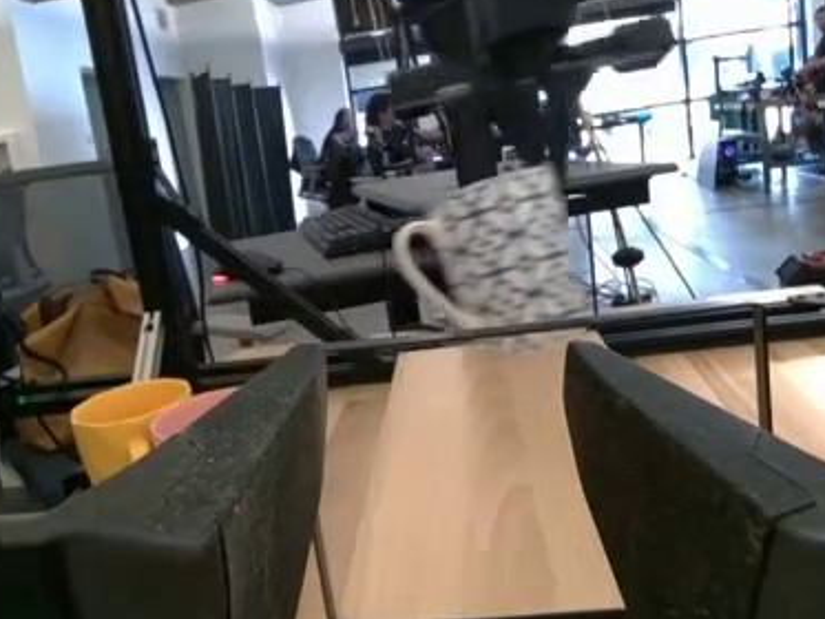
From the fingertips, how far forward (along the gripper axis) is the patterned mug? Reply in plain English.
12.5 inches forward.
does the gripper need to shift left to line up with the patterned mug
no
